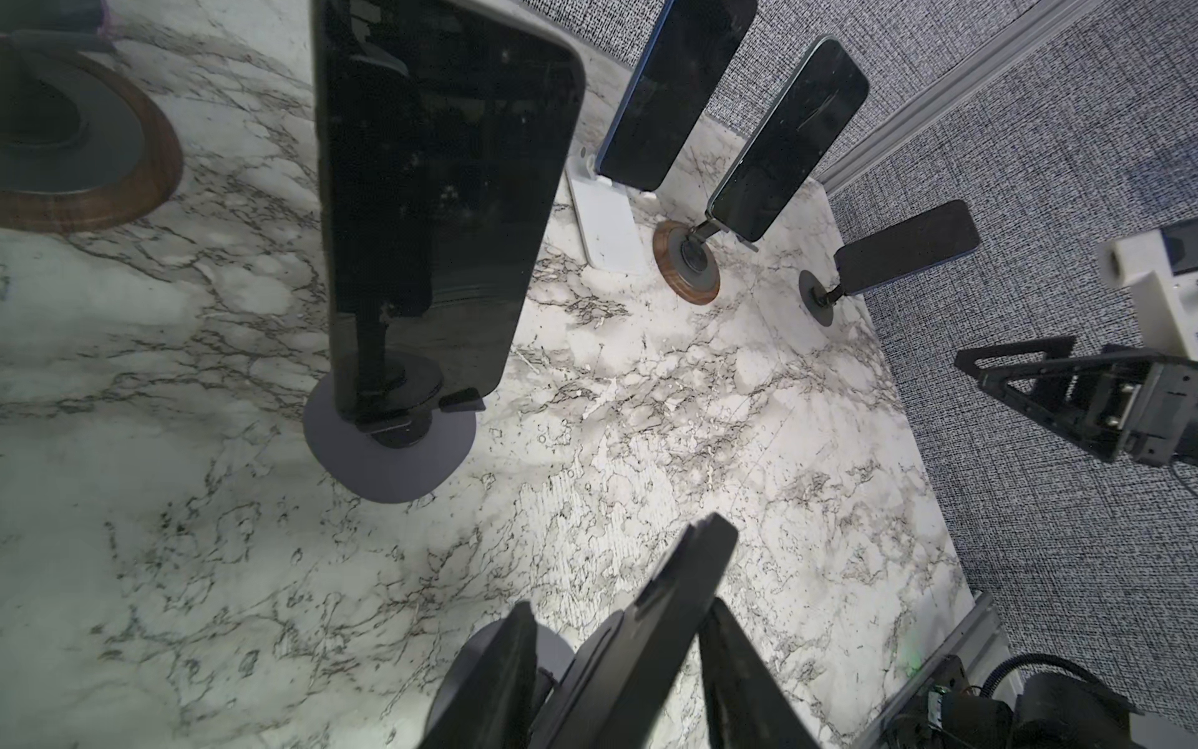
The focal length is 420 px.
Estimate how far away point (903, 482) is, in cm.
60.0
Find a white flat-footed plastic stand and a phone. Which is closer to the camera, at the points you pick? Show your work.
White flat-footed plastic stand: at (613, 248), depth ≈ 38.5 cm
Phone: at (701, 29), depth ≈ 29.4 cm
Depths: 29.4 < 38.5
Answer: phone
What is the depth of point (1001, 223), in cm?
65.3
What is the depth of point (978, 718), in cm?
40.7
